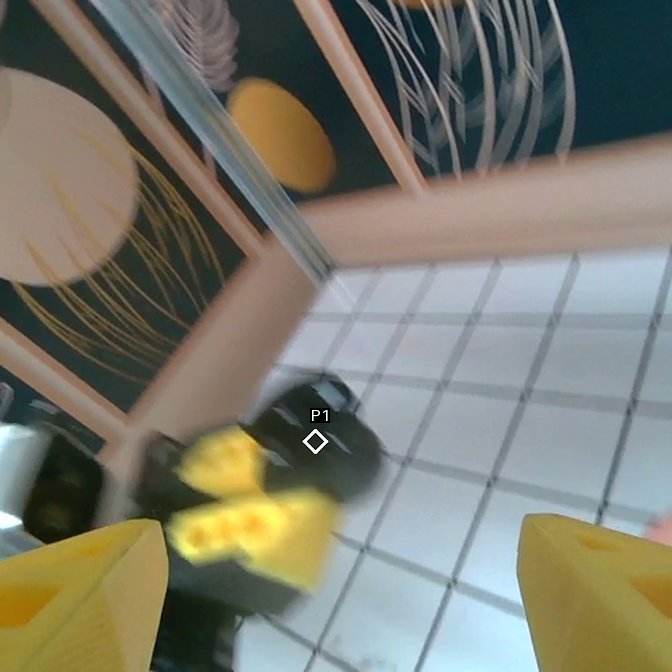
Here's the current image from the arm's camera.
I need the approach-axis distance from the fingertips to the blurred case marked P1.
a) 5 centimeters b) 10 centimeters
b)
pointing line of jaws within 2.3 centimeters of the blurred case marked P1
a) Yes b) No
b)
